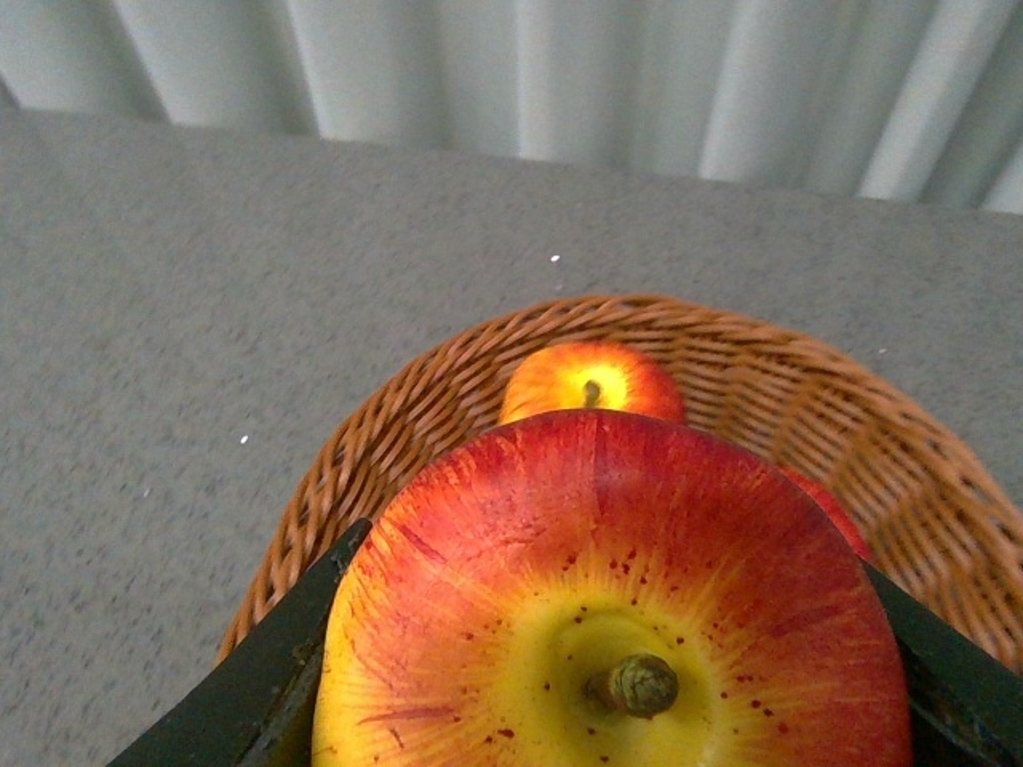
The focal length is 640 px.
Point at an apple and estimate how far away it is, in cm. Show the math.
Location: (601, 587)
Edge pixels: (339, 588), (871, 588)
Size in the image = 871 - 339 = 532 px
Actual size ~ 5.9 cm
Distance = focal length * actual size / size in the image = 640 * 5.9 / 532 = 7.1 cm
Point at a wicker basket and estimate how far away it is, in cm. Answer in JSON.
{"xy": [764, 387], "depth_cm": 25.4}
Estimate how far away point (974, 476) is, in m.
0.208
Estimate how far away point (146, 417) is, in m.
0.324
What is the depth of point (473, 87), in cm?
47.0
